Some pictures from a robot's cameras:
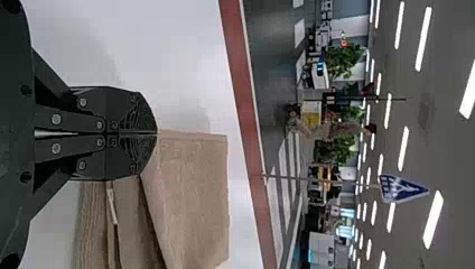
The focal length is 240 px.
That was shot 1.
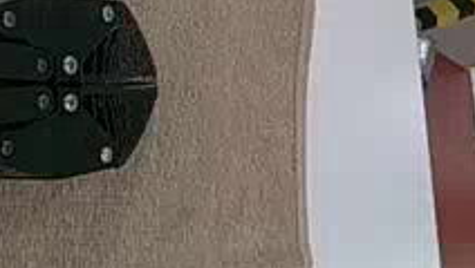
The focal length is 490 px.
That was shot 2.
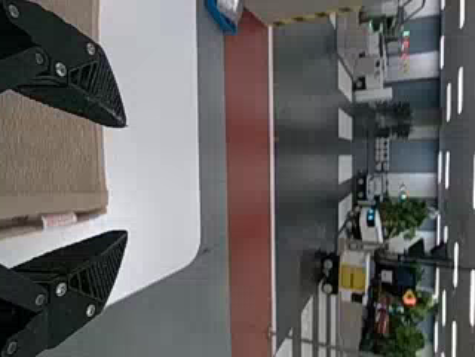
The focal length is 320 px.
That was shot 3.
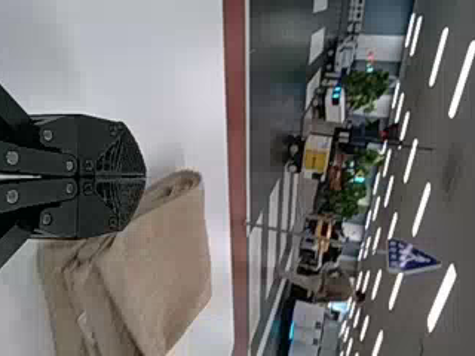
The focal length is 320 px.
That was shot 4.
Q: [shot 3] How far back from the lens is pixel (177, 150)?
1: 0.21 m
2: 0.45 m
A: 2
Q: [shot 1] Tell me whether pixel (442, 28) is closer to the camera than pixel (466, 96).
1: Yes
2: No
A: 2
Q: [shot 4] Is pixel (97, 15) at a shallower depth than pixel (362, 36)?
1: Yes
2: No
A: 1
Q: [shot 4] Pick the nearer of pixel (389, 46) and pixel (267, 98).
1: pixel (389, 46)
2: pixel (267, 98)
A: 2
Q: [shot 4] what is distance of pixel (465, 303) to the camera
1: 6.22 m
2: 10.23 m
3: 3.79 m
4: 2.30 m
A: 3
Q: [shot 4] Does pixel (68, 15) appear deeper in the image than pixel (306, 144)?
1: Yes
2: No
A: 2
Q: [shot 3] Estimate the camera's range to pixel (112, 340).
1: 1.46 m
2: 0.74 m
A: 1
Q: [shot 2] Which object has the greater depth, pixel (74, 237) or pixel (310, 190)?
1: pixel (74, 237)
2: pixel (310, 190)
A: 2
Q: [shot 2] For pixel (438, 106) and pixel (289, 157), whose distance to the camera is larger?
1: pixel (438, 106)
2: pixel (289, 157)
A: 1
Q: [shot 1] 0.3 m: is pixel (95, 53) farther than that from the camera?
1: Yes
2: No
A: 2
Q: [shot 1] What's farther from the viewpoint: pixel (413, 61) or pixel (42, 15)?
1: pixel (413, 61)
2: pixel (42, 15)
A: 1
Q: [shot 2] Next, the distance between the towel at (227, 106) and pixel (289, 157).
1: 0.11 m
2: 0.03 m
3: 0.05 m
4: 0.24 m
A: 3
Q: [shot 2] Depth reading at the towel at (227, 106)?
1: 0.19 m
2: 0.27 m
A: 2
